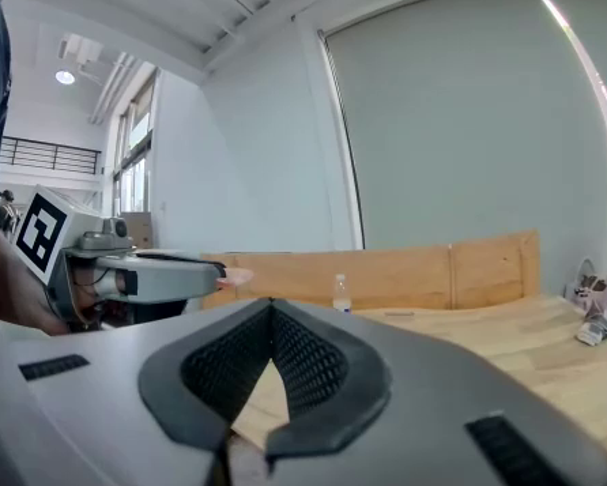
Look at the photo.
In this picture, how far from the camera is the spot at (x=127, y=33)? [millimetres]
769 mm.

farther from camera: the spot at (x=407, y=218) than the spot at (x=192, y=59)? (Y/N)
N.

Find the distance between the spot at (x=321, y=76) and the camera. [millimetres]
1036 mm.

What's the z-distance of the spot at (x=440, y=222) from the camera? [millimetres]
1036 mm.

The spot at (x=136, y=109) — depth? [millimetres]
3783 mm.

